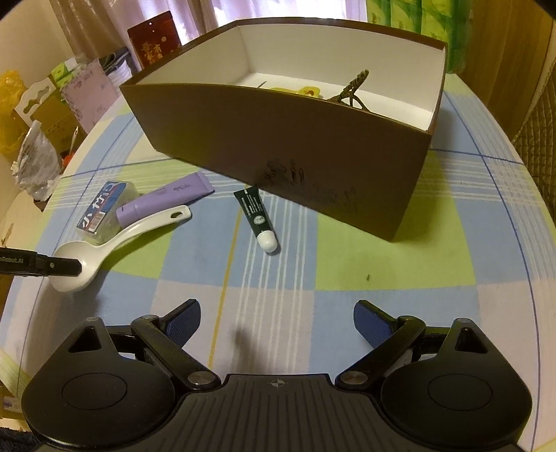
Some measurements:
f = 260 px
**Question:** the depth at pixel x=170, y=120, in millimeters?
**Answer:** 247 millimeters

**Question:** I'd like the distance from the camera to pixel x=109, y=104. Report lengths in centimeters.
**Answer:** 103.8 centimeters

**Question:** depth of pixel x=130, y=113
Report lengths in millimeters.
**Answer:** 437 millimeters

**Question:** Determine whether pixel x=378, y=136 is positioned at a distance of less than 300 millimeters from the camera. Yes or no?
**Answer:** Yes

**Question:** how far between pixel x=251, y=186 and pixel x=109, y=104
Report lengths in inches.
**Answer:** 53.0 inches

